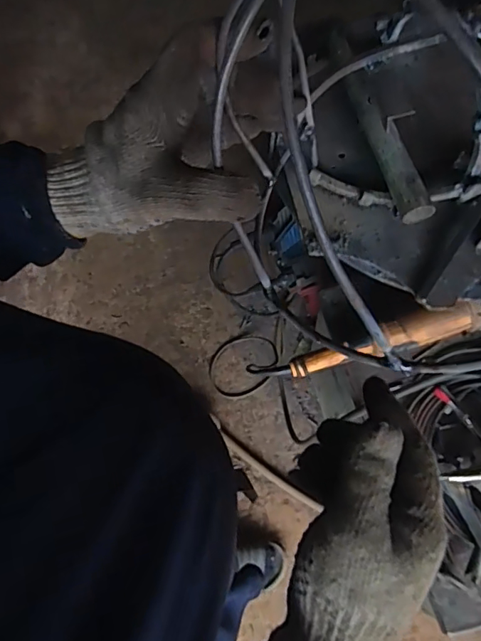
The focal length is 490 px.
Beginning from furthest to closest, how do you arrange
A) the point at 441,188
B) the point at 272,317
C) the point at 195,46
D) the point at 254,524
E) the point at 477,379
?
1. the point at 272,317
2. the point at 254,524
3. the point at 477,379
4. the point at 441,188
5. the point at 195,46

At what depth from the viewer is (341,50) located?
1.866 ft

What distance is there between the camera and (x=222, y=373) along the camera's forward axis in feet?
4.410

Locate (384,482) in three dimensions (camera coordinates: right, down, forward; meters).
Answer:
(0.075, 0.082, 0.280)

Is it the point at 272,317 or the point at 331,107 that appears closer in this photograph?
the point at 331,107

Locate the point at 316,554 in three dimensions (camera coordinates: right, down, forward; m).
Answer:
(0.038, 0.117, 0.275)

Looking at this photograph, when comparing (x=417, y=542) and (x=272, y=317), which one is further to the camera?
(x=272, y=317)

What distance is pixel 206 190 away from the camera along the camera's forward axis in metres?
0.240

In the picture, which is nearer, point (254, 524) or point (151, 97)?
point (151, 97)

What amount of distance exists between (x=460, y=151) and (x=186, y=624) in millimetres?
508

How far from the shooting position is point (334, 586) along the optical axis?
26.9cm

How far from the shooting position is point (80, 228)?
29.3cm

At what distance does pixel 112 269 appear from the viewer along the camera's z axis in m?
1.454

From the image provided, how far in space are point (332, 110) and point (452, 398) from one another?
46.5 centimetres

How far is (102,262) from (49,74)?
796mm

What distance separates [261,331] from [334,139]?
0.812 meters

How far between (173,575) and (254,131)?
275 mm

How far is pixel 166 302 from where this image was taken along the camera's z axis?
4.645 feet

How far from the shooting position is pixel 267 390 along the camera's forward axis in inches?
51.57

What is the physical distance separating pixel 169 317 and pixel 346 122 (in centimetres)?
92.1

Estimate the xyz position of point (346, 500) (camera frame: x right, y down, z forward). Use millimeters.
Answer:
(54, 91, 279)

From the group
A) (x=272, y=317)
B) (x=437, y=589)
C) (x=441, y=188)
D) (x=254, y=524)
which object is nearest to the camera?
(x=441, y=188)

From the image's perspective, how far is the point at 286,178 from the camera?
550 millimetres
